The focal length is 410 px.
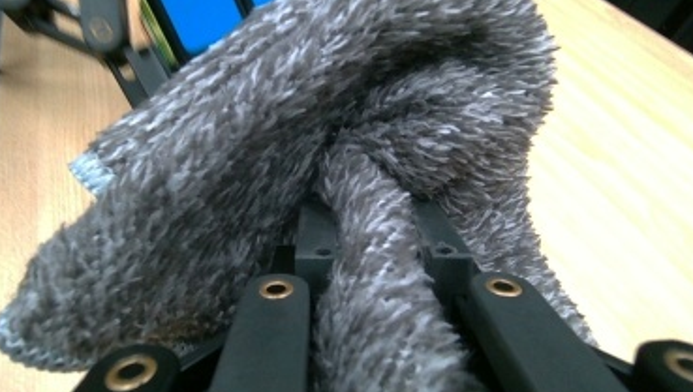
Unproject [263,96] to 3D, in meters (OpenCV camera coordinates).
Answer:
(-0.015, -0.018, 0.073)

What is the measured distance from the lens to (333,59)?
75mm

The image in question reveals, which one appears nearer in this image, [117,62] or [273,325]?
[273,325]

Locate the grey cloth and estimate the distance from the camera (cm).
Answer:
(327, 147), 9.0 cm

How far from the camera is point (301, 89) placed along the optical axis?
75mm

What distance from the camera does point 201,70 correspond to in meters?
0.08

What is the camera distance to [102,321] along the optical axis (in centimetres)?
7.5

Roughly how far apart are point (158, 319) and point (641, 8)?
145.0cm

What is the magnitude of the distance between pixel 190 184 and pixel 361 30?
4.2 cm

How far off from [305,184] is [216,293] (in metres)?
0.03

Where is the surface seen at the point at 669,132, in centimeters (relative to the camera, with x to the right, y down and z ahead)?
(25.2, -5.0, 32.6)

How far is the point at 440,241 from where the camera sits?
3.21 inches

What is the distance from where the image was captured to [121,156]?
0.238 feet

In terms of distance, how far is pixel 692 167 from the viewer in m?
0.30

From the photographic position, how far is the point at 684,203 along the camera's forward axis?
27.4 cm

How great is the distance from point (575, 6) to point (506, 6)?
0.47 metres

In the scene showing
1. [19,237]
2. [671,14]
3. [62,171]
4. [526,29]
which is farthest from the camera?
[671,14]
